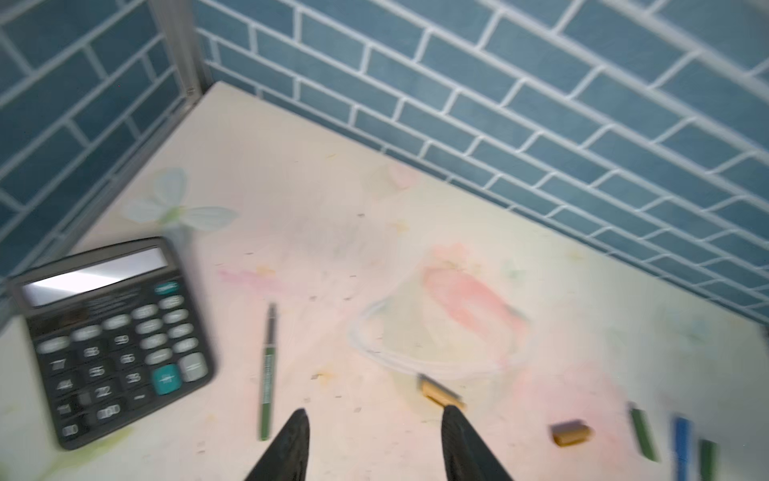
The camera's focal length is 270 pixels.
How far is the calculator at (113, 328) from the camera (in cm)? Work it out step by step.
Actual size ≈ 15.2 cm
Edges: (89, 251), (141, 417)
Size in pixels = √((141 - 89)² + (417 - 251)²) = 174 px
Distance = focal length · actual size / size in pixels = 270 · 15.2 / 174 = 23.6 cm
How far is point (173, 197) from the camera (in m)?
0.327
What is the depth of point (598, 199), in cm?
42.5
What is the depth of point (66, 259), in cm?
24.6
